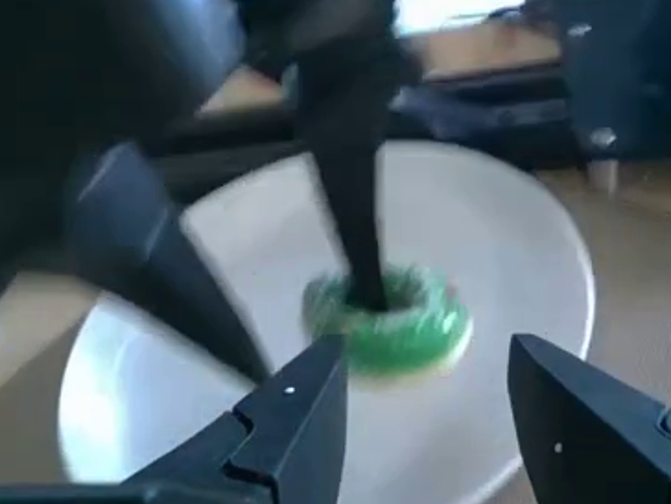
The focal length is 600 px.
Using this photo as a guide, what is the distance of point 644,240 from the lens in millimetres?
230

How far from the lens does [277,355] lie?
23.5 centimetres

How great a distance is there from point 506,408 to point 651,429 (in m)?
0.120

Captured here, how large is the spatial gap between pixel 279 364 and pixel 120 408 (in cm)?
6.3

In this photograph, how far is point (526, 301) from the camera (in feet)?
0.671

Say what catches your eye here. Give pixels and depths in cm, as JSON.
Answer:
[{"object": "mini green donut", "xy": [408, 331], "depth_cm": 15.0}]

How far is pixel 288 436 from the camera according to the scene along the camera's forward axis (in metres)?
0.068

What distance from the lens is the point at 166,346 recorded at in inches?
9.96

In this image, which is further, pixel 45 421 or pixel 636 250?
pixel 45 421

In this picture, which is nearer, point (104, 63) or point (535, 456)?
point (104, 63)

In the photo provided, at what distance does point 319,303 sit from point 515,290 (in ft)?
0.266

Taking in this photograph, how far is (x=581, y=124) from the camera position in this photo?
25.8 centimetres

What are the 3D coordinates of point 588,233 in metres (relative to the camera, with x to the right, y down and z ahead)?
(0.106, -0.008, 0.241)

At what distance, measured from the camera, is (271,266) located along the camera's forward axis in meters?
0.274

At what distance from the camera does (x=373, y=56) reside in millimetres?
121

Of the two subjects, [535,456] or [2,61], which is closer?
[2,61]

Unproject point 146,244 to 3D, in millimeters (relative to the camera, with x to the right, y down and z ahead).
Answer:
(-43, -2, 142)

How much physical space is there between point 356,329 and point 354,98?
61 millimetres
